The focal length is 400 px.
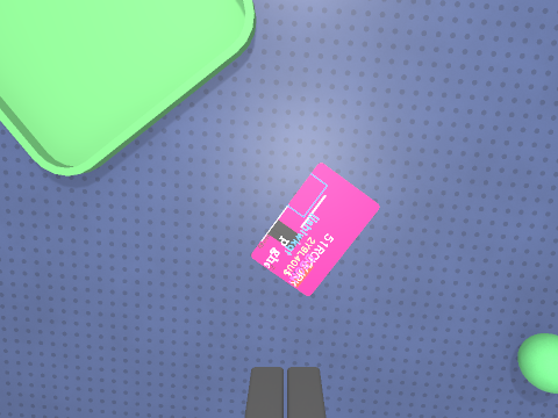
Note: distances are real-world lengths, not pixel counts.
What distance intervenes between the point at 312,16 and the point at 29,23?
0.608 ft

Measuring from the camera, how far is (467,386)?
30.4 centimetres

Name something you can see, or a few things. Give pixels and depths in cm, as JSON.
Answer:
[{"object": "card", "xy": [315, 229], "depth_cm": 28.5}, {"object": "ball", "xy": [551, 362], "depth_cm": 26.0}]

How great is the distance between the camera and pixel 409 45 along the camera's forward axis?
25.8 cm

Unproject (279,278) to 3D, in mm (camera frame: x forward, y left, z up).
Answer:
(294, -1, -51)

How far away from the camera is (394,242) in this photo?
0.285 meters

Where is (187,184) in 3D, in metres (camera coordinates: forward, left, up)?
(0.284, 0.065, 0.018)

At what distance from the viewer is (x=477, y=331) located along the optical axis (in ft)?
0.968

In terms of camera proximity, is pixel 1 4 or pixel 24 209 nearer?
pixel 1 4

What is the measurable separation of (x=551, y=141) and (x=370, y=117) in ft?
0.410

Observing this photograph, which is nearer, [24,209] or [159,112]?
[159,112]

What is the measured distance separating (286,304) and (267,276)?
2.6 cm

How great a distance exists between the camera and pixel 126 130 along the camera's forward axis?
0.870ft

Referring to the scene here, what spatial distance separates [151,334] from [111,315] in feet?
0.112

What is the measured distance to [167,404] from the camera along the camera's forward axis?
320 mm

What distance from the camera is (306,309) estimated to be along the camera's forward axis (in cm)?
29.8

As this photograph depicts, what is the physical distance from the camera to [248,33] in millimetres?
250
